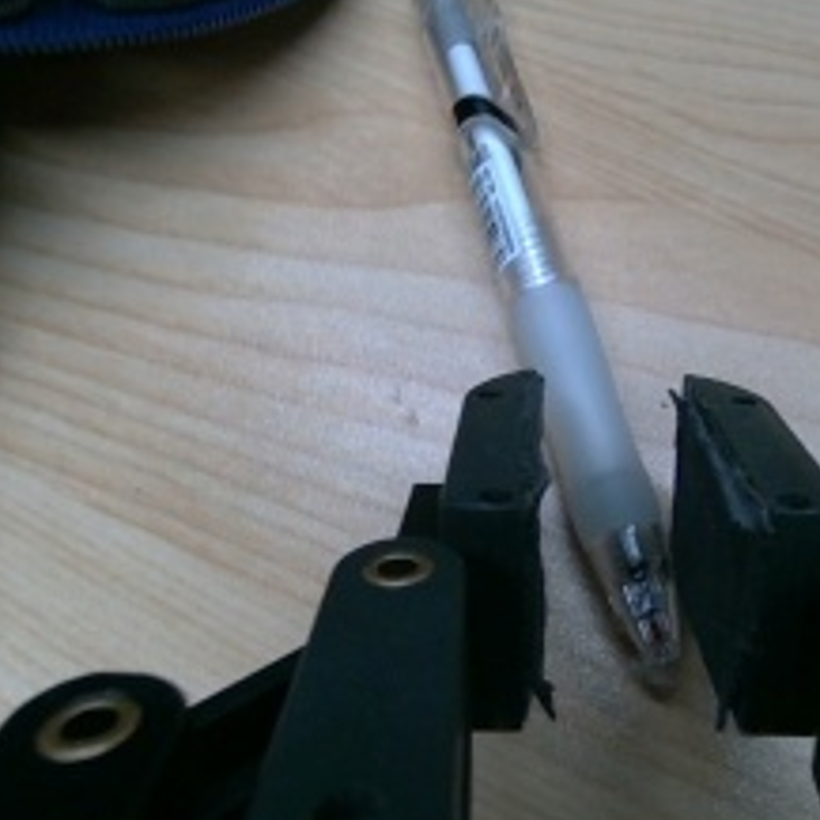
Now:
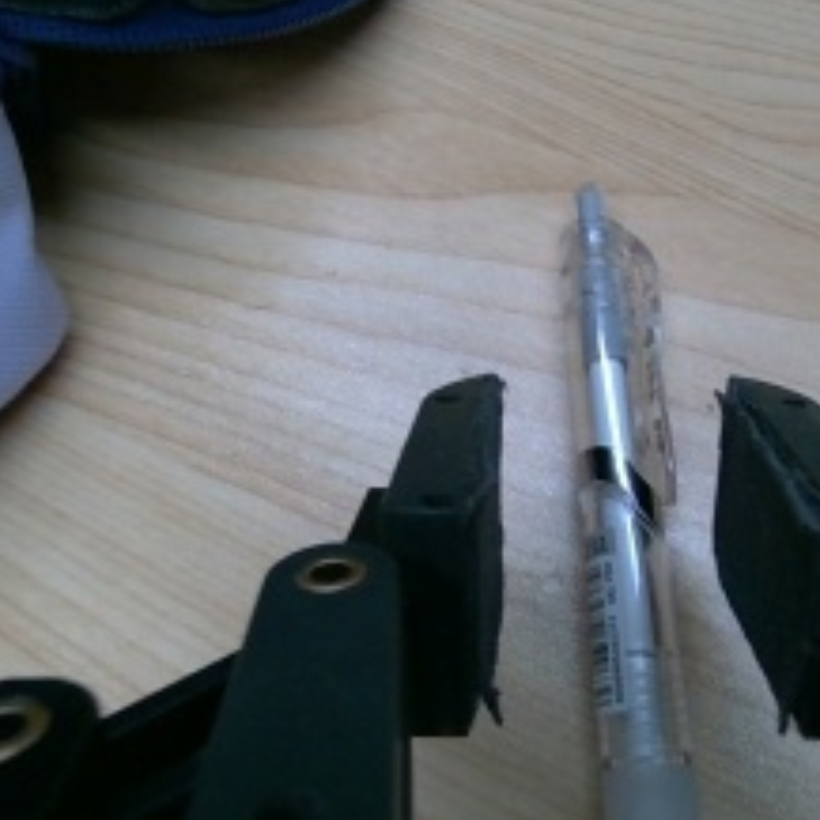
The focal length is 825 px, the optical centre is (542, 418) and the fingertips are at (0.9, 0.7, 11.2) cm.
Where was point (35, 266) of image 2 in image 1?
out of view
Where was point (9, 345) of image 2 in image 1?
out of view
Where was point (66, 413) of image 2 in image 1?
out of view
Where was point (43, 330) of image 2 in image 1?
out of view
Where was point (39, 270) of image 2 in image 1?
out of view
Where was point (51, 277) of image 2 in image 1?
out of view
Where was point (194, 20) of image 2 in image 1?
[99, 18]
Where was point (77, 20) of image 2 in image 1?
out of view
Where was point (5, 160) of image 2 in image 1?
out of view
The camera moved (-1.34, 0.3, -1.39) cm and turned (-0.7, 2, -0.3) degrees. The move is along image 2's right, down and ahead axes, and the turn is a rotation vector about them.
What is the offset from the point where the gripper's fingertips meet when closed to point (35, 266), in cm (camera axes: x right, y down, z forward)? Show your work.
Same point in image 1: out of view, so can't triangulate
Depth by eye ≈ 12.7 cm
Right of the camera = (x − centre x) × depth ÷ focal length = (35 − 542) × 12.7 ÷ 825 = -7.8 cm
Down from the camera = (y − centre y) × depth ÷ focal length = (266 − 418) × 12.7 ÷ 825 = -2.3 cm
Offset = (right, down, depth) − fingertips = (-7.8, -2.3, 12.7) − (0.9, 0.7, 11.2) = (-8.7, -3.0, 1.5) cm
Would closing now pinch that exact spot? no
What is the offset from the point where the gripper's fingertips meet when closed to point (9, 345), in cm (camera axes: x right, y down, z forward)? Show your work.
Same point in image 1: out of view, so can't triangulate
Depth by eye ≈ 12.2 cm
Right of the camera = (x − centre x) × depth ÷ focal length = (9 − 542) × 12.2 ÷ 825 = -7.9 cm
Down from the camera = (y − centre y) × depth ÷ focal length = (345 − 418) × 12.2 ÷ 825 = -1.1 cm
Offset = (right, down, depth) − fingertips = (-7.9, -1.1, 12.2) − (0.9, 0.7, 11.2) = (-8.8, -1.8, 1.0) cm
Would closing now pinch that exact spot? no
